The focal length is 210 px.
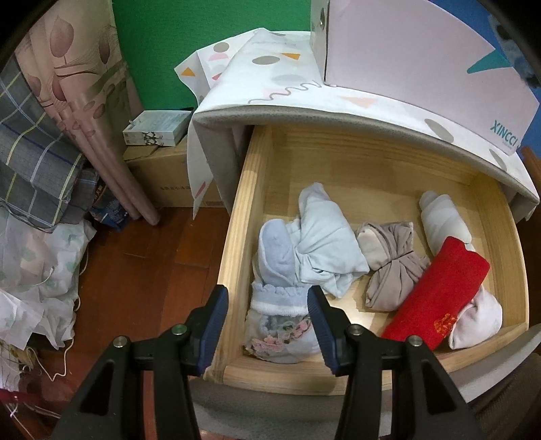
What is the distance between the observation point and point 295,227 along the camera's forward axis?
0.648 ft

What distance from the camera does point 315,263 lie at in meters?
0.185

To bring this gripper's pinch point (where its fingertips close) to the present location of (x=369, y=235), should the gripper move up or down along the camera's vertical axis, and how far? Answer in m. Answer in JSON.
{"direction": "up", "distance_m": 0.032}

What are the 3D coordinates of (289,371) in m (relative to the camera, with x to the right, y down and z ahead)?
(0.015, 0.097, 0.121)

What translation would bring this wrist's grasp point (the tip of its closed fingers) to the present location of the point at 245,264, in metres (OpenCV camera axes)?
(-0.017, -0.009, 0.032)

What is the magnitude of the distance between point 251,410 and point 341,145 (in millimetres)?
319

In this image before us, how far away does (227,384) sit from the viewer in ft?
0.351

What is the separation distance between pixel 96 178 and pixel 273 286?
59.0cm

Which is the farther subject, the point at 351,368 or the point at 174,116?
the point at 174,116

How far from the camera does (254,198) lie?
18.1 cm

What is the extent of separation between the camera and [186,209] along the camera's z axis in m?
0.632

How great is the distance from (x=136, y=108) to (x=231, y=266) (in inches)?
24.14

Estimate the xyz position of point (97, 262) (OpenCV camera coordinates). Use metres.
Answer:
(-0.619, 0.111, 0.566)

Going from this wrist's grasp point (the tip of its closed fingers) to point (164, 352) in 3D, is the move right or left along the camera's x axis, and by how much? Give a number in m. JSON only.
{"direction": "left", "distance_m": 0.037}

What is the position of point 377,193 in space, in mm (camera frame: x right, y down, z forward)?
(152, -54, 254)

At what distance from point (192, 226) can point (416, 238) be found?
0.570 metres

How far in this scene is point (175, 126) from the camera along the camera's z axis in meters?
0.448

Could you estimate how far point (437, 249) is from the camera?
0.184 m

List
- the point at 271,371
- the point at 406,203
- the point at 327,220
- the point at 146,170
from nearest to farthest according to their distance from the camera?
the point at 271,371 < the point at 327,220 < the point at 406,203 < the point at 146,170

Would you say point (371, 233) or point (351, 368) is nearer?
point (351, 368)

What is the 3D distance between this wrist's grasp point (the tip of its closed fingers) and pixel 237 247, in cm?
4.0

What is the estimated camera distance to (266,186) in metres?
0.249

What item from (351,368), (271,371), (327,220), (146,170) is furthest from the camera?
(146,170)

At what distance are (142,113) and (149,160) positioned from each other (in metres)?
0.208

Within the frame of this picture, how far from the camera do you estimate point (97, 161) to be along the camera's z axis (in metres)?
0.353

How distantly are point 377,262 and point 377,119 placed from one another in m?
0.129

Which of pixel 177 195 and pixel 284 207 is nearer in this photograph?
pixel 284 207
